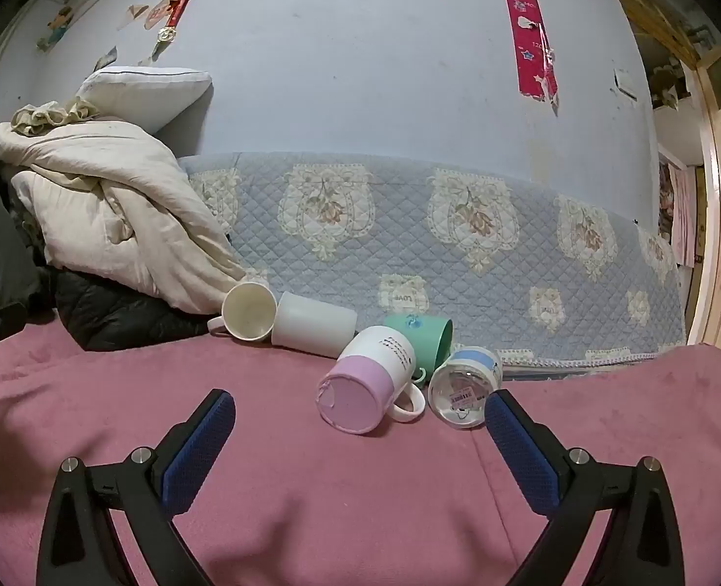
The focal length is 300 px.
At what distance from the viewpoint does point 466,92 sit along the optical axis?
1.916 feet

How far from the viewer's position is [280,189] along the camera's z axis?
578mm

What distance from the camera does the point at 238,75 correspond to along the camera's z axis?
623 millimetres

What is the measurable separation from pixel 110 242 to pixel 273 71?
0.63 metres

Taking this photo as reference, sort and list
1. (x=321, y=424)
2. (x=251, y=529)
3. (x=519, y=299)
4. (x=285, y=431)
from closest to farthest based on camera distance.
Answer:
1. (x=251, y=529)
2. (x=285, y=431)
3. (x=321, y=424)
4. (x=519, y=299)

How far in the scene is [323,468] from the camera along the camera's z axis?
0.20 m

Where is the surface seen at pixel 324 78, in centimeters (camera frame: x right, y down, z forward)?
(-8.9, -53.9, 61.2)

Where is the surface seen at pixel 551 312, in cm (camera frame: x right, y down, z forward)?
(37.5, 3.4, 50.4)

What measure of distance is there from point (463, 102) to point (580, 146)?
34.2 centimetres

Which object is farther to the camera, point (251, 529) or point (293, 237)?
point (293, 237)

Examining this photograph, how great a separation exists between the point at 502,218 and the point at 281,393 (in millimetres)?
507

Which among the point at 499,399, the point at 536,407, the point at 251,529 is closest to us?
the point at 499,399

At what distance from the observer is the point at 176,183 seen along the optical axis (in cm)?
37.5

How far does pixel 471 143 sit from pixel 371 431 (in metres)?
0.65

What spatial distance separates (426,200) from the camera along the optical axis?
21.71 inches

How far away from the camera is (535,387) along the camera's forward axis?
0.38 m

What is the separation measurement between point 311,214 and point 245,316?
0.849ft

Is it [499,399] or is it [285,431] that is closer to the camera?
[499,399]

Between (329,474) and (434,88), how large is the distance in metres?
0.77

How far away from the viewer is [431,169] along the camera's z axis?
55.7 cm

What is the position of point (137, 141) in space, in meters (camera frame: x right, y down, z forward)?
(-0.381, -0.265, 0.360)

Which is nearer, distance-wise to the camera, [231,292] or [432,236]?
[231,292]

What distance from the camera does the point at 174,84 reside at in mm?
490
